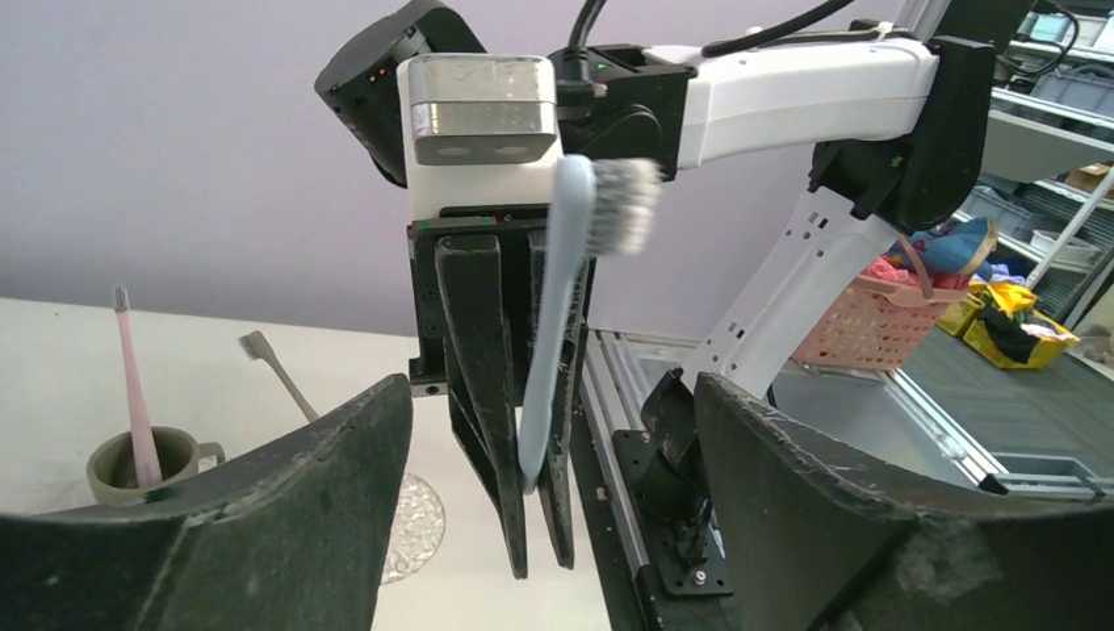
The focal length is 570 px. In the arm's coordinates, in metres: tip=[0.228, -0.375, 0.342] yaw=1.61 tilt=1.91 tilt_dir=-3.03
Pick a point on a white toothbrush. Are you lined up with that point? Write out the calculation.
White toothbrush: pixel (604, 189)
Where the gripper would land if it went straight down: below the image
Offset right in the image ≈ -0.004 m
Offset up in the image ≈ -0.028 m, ignoring height (the point only appears above the landing spot because of the viewpoint)
Image right, in the arm's axes = (cos(yaw), sin(yaw)) = (cos(1.61), sin(1.61)) = (-0.039, 0.999)
Image up, in the arm's axes = (-sin(yaw), cos(yaw)) = (-0.999, -0.039)
Move = offset right · image right + offset up · image up = -0.004 · (-0.039, 0.999) + (-0.028) · (-0.999, -0.039) = (0.028, -0.003) m
Target = tip + move = (0.228, -0.375) + (0.028, -0.003) = (0.256, -0.378) m
Distance to move = √(0.028² + (-0.003)²) = 0.028 m
Lined up (within 0.02 m)? 0.028 ≥ 0.02, so no
